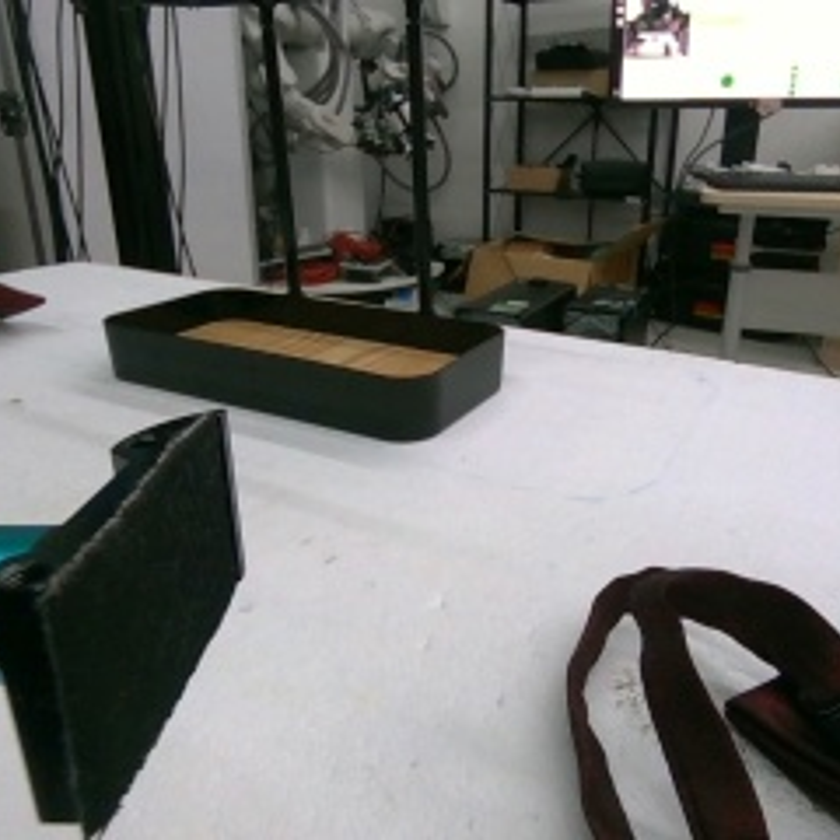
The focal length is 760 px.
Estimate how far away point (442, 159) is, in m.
3.40
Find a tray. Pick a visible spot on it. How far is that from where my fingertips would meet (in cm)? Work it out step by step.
Where the fingertips would meet: pixel (528, 463), depth ≈ 11.2 cm
Tray: pixel (337, 390), depth ≈ 33.3 cm
Forward = object depth - fingertip depth = 33.3 - 11.2 = 22.1 cm
Right of the fingertips ≈ -6.6 cm
Down from the fingertips ≈ -1.9 cm
Straight-line distance = √(forward² + right² + down²) = √(22.1² + (-6.6)² + (-1.9)²) = 23.1 cm
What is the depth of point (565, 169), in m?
3.08
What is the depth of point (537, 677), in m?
0.19
